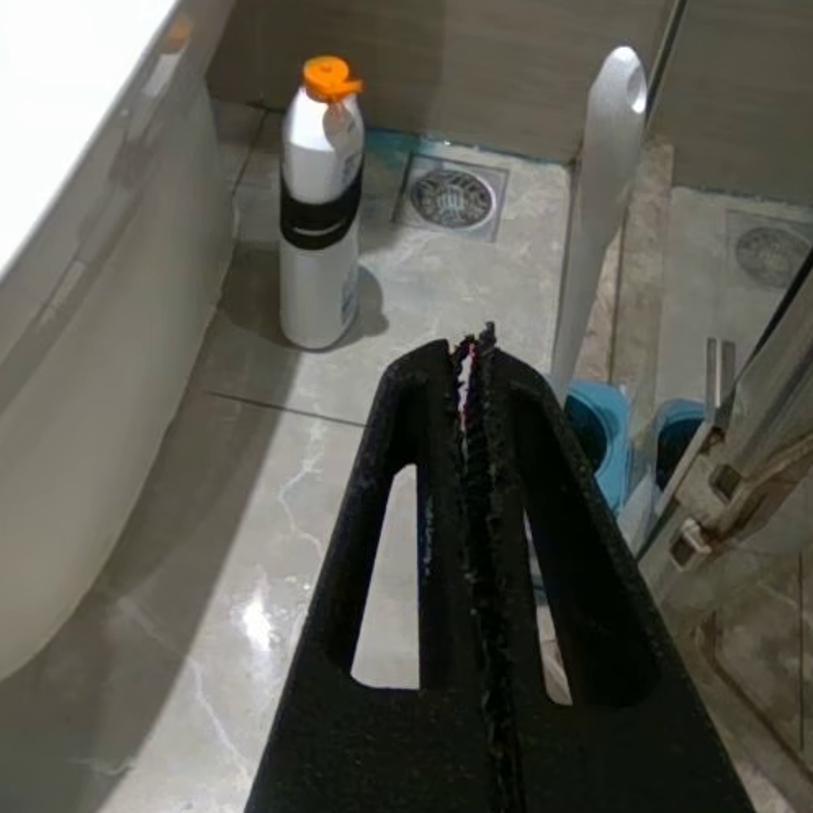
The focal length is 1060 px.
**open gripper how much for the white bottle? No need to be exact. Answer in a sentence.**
Edge to edge, the white bottle spans 6 centimetres.

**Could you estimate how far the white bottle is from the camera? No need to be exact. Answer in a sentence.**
The white bottle sits 73 centimetres from the camera.

